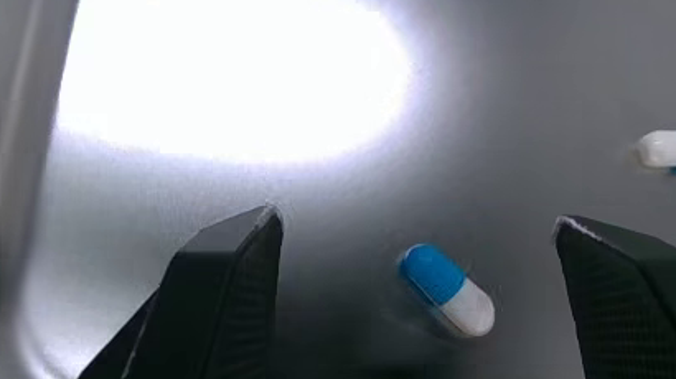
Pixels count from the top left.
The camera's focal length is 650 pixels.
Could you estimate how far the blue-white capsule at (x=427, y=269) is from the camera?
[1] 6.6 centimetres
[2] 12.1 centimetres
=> 2
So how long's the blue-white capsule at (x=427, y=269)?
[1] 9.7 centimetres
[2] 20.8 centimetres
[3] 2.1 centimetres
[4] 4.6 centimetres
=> 3
